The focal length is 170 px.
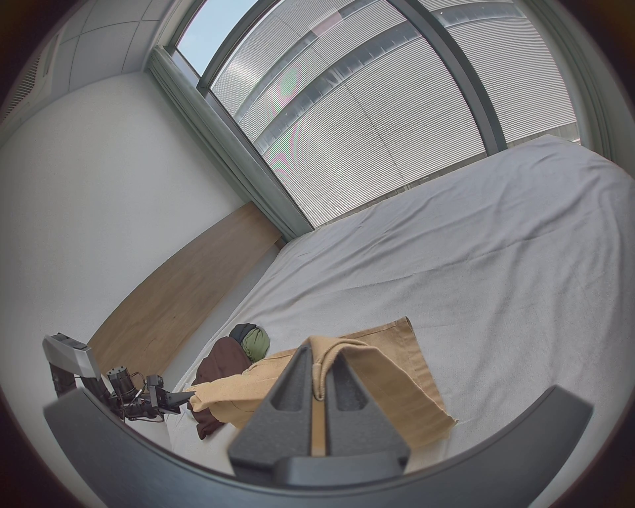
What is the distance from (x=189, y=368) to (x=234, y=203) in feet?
3.888

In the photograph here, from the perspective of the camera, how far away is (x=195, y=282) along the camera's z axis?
2.829ft

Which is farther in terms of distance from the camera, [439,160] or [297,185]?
[297,185]

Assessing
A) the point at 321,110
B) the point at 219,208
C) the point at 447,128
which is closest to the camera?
the point at 447,128

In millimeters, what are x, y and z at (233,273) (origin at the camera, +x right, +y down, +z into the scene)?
(-549, 126, 1053)

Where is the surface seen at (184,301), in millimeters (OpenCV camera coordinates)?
(-735, 258, 785)

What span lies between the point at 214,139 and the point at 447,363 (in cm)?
166.6

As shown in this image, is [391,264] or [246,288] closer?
[391,264]

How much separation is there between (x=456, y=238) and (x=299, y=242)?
3.263 ft

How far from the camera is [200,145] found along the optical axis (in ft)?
3.692

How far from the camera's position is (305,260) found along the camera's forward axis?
0.903m

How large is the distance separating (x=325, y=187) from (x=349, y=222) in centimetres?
36.6

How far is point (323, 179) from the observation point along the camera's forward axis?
1146 millimetres

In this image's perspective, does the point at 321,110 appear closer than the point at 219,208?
Yes

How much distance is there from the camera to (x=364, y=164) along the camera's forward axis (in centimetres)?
98.7

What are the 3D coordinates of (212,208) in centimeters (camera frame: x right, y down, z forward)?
(-78.2, -34.6, 114.2)

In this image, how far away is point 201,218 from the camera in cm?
105.4

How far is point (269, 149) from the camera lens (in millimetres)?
1156

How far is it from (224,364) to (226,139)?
136.5 cm

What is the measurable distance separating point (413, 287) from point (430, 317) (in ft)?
0.301

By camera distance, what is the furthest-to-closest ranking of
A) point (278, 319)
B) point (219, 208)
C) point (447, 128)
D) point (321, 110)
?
point (219, 208), point (321, 110), point (447, 128), point (278, 319)

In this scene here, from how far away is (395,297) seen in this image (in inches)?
14.62

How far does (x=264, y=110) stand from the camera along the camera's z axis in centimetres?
99.0
